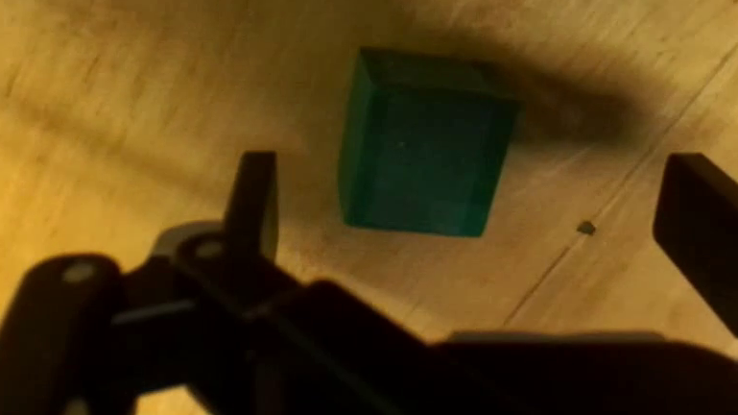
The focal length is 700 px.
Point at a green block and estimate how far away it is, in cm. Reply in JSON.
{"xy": [432, 160], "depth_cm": 15.6}
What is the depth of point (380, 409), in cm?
7.6
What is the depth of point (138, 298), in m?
0.11
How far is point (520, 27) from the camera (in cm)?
17.1
